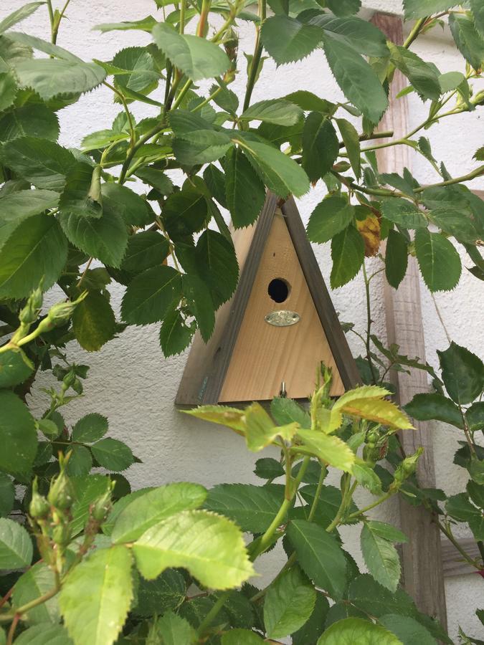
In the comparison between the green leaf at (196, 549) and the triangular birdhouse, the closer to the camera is the green leaf.
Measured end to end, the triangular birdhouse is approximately 22.1 cm.
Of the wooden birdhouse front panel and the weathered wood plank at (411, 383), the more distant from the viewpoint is the weathered wood plank.
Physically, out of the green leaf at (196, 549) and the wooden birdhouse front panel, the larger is the wooden birdhouse front panel.
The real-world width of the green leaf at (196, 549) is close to 3.9 cm.
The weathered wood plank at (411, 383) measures 4.1 cm across.
